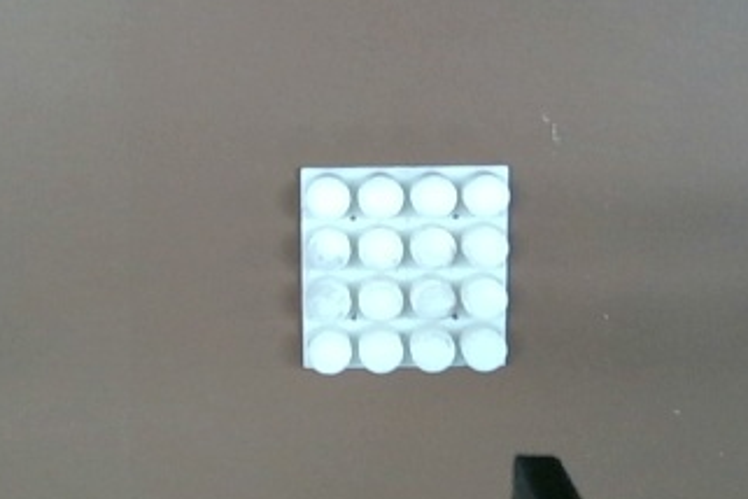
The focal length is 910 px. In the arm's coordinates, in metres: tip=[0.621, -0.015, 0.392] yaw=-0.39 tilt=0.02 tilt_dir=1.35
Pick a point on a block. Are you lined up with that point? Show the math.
Block: at (406, 248)
Going straight down, the gripper lands at: (294, 183)
Error right in the image ≈ 0.069 m
Error up in the image ≈ -0.041 m
Image right, in the arm's axes = (cos(yaw), sin(yaw)) = (cos(-0.39), sin(-0.39)) = (0.925, -0.380)
Image up, in the arm's axes = (-sin(yaw), cos(yaw)) = (0.380, 0.925)
Move = error right × image right + error up × image up = 0.069 × (0.925, -0.380) + (-0.041) × (0.380, 0.925) = (0.048, -0.064) m
Target = tip + move = (0.621, -0.015) + (0.048, -0.064) = (0.669, -0.079) m
Distance to move = √(0.048² + (-0.064)²) = 0.080 m
Lined up (within 0.02 m)? 0.080 ≥ 0.02, so no
